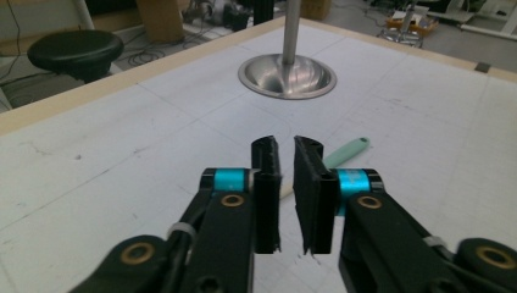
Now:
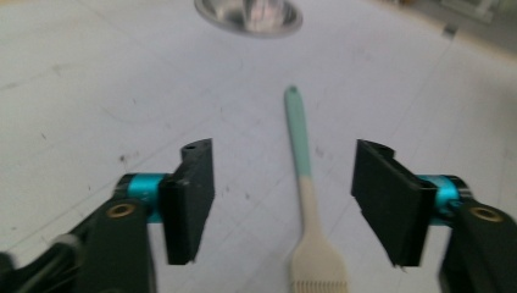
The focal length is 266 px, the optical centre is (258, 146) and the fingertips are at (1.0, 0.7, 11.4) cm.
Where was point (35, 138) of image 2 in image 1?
[128, 218]
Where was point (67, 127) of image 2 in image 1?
[152, 206]
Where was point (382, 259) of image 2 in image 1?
out of view
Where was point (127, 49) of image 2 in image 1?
[190, 126]
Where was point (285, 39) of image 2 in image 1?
[323, 98]
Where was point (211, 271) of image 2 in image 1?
out of view
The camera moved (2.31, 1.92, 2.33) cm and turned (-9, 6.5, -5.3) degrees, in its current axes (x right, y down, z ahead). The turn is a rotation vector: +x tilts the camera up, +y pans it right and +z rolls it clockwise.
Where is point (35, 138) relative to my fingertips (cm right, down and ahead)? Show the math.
Same point in image 1: (128, 218)
Lens distortion: small
Corrected for the turn = (128, 218) rotated by (9, -6.5, 5.3) degrees = (88, 164)
Disparity in x = 88 - 35 = 53 px
Pixels from centre = 88 - 258 = -170 px
Depth = (focal length * move right - pixels from centre * move ahead) / disparity = (266 * 2.31 - (-170) * 2.33) / 53 = (614.46 - (-396.1)) / 53 = 1010.56 / 53 = 19.1 cm
Right of the camera ~ -16.2 cm
Down from the camera ~ -0.6 cm
From the fingertips = (right, down, depth) - fingertips = (-16.2, -0.6, 19.1) - (1.0, 0.7, 11.4) = (-17.2, -1.3, 7.7) cm
Between the fingers? no
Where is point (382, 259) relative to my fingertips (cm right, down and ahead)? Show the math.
Same point in image 1: out of view, so can't triangulate
Depth by eye ~ 16.7 cm
Right of the camera = (x - centre x) * depth / focal length = (382 - 258) * 16.7 / 266 = 7.8 cm
Down from the camera = (y - centre y) * depth / focal length = (259 - 146) * 16.7 / 266 = 7.1 cm
From the fingertips = (right, down, depth) - fingertips = (7.8, 7.1, 16.7) - (1.0, 0.7, 11.4) = (6.8, 6.4, 5.3) cm
Between the fingers? no
